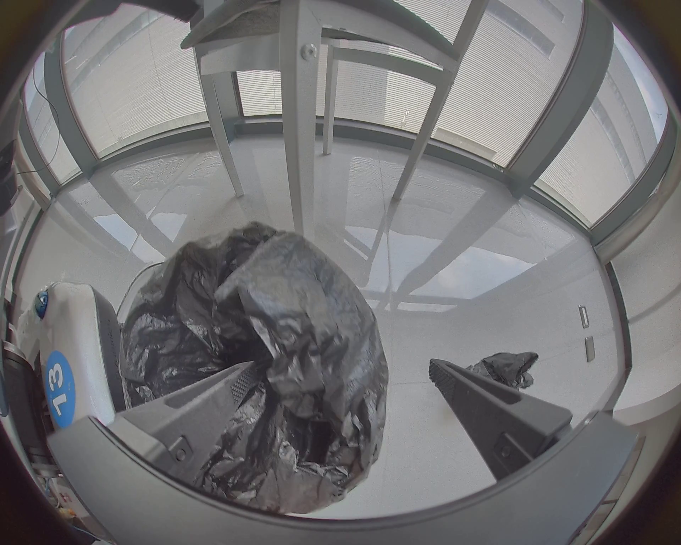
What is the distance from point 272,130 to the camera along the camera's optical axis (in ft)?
2.131

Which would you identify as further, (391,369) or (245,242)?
(391,369)

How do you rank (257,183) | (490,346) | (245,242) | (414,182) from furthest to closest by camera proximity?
(414,182)
(257,183)
(490,346)
(245,242)

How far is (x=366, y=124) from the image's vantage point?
0.676m

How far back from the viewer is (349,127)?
2.146 ft

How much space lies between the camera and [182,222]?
0.426m

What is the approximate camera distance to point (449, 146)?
69.4cm

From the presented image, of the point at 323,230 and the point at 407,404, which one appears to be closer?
the point at 407,404

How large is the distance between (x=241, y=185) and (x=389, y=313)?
1.753ft

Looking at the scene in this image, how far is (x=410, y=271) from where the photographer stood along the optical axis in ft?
1.434

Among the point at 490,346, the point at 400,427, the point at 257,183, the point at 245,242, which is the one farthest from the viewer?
the point at 257,183

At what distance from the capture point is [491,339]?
37.2 centimetres

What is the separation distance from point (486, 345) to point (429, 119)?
559 mm

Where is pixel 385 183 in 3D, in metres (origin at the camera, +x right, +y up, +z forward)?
(0.154, 0.304, 0.581)

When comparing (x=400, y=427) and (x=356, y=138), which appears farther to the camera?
(x=356, y=138)

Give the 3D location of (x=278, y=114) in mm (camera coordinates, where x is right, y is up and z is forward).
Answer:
(-286, 730, 653)

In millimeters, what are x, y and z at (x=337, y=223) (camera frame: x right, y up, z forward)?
(-8, 133, 481)

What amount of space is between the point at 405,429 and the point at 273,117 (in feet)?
3.806

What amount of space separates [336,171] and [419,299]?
491mm

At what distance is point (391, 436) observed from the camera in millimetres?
272

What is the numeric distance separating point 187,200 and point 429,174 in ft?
2.932

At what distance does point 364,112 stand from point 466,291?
0.817 meters

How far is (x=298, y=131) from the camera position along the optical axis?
15.2 centimetres
